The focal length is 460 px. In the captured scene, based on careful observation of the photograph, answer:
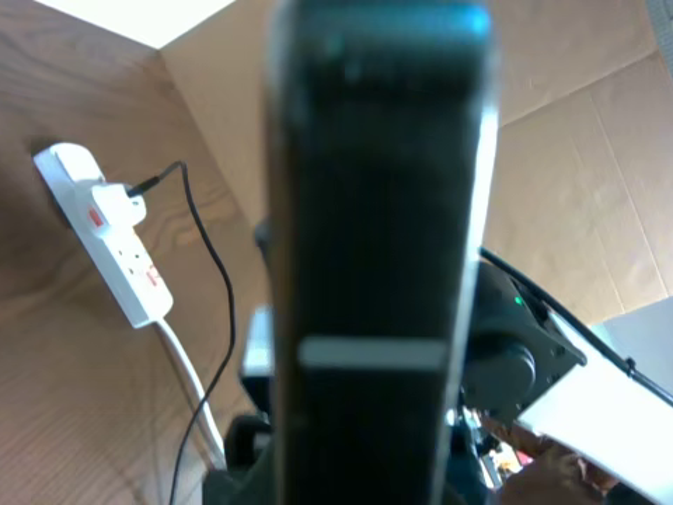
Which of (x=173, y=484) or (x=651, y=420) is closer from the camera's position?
(x=651, y=420)

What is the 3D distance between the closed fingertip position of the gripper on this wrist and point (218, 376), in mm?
537

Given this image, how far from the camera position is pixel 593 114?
2.503ft

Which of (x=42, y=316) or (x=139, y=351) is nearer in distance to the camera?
(x=42, y=316)

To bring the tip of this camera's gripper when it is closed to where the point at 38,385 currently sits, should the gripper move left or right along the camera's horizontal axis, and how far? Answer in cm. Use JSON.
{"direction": "left", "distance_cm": 24.1}

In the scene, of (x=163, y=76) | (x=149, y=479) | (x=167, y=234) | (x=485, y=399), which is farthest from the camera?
(x=163, y=76)

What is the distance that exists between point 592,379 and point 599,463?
66 mm

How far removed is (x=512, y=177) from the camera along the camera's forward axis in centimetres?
81.2

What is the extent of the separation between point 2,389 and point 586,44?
0.898 metres

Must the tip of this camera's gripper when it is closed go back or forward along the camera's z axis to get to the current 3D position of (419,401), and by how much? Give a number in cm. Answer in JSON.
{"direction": "back", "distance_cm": 3.7}

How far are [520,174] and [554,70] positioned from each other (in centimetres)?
18.0

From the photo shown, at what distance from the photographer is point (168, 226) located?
2.122 feet

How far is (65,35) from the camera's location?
0.609 metres

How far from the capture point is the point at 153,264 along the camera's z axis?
0.576 metres

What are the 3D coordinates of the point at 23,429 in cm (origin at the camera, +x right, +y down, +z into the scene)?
(-23.4, 13.3, 34.3)

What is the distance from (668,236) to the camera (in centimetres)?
78.1

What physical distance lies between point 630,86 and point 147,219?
0.788 meters

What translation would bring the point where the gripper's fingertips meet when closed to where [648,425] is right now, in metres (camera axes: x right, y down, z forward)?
(0.182, 0.068, 0.165)

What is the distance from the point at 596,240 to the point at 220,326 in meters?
0.666

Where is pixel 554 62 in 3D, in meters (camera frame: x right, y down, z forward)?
(0.370, -0.322, 0.758)

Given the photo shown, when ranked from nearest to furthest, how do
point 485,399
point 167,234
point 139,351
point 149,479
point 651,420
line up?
point 485,399 < point 651,420 < point 149,479 < point 139,351 < point 167,234

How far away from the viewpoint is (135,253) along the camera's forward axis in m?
0.510

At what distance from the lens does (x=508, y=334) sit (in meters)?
0.225

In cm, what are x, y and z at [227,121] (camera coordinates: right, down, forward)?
(-20.8, -25.2, 88.0)

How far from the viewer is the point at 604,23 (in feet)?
2.395

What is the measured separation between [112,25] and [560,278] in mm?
881

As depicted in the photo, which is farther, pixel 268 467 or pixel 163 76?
pixel 163 76
